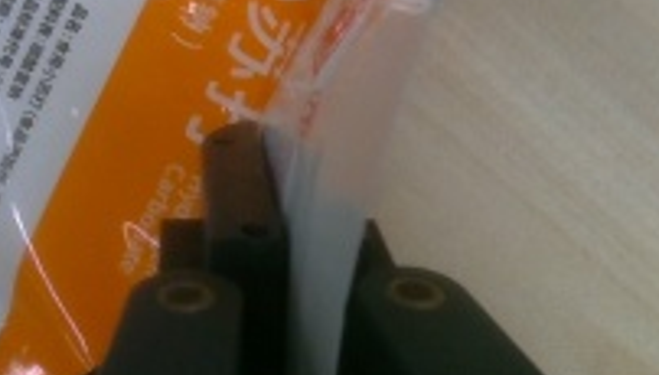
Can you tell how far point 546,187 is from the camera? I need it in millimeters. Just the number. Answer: 136
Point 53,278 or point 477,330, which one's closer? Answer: point 477,330
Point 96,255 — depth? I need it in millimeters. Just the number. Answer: 115
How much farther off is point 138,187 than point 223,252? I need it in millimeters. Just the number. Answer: 34
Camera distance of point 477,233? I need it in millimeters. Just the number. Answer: 137
